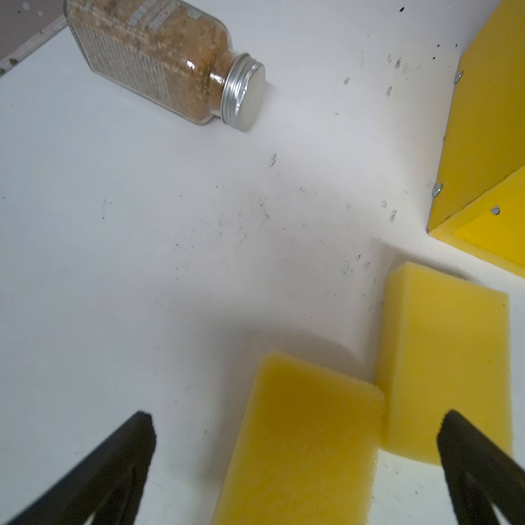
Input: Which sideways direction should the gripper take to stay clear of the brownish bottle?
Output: Right
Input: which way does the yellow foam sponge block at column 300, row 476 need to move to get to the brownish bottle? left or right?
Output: Left
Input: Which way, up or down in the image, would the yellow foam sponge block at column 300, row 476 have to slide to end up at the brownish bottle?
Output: Up
